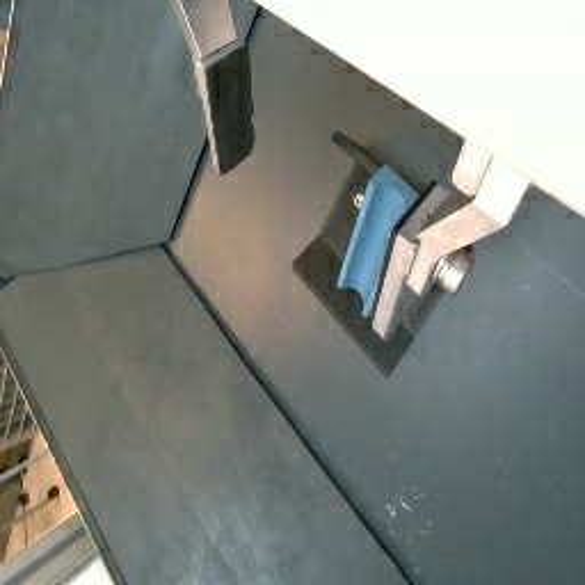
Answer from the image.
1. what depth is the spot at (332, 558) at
35.3 cm
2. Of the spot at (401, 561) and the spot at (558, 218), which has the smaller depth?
The spot at (558, 218)
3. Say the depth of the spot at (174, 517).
36.6 cm
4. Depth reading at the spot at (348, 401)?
37.1 cm
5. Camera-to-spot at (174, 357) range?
42.6 cm
